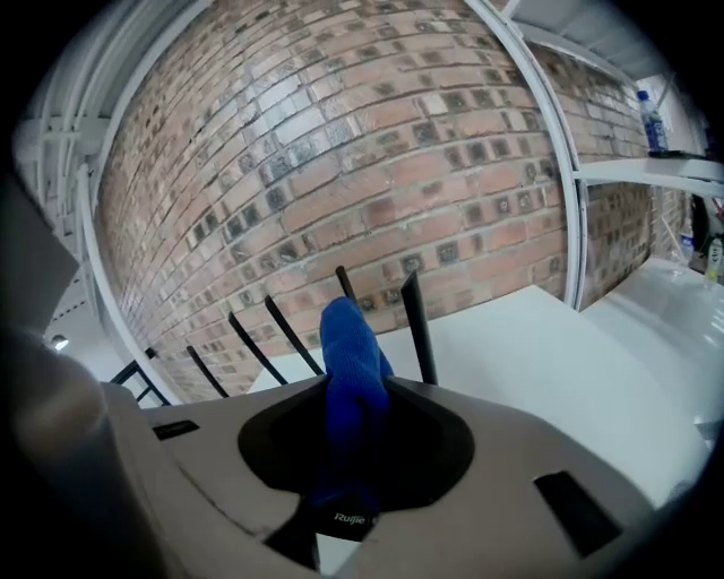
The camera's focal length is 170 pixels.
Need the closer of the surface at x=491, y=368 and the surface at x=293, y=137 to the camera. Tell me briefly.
The surface at x=491, y=368 is the nearer one.
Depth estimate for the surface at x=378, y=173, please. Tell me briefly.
About 0.305 meters.
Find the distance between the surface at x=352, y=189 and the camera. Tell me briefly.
Maybe 0.322 meters.
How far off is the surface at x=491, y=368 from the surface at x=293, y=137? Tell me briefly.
Just about 0.596 meters.
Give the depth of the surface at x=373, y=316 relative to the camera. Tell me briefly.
It's roughly 0.429 meters from the lens.
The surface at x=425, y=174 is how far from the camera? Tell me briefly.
0.295 meters or so.
